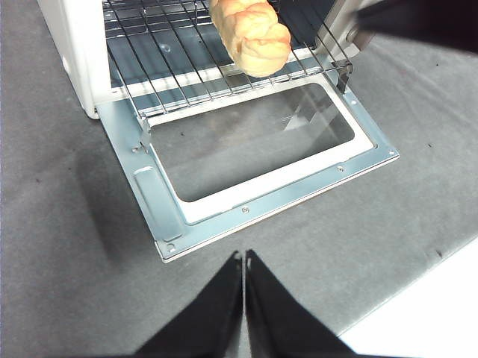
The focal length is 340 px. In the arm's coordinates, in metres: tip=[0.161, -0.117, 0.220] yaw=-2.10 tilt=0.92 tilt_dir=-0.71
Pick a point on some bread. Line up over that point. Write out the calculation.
Bread: pixel (252, 29)
Going straight down, the gripper lands at: (191, 333)
Gap right in the picture ≈ 0.022 m
Gap up in the picture ≈ 0.234 m
Picture right, in the arm's axes = (cos(yaw), sin(yaw)) = (cos(-2.10), sin(-2.10)) = (-0.505, -0.863)
Picture up, in the arm's axes = (-sin(yaw), cos(yaw)) = (0.863, -0.505)
Move = gap right × picture right + gap up × picture up = 0.022 × (-0.505, -0.863) + 0.234 × (0.863, -0.505) = (0.191, -0.137) m
Goal = tip + move = (0.161, -0.117) + (0.191, -0.137) = (0.352, -0.254) m
Distance to move = √(0.191² + (-0.137)²) = 0.235 m
Already lined up (within 0.02 m)? 0.235 ≥ 0.02, so no
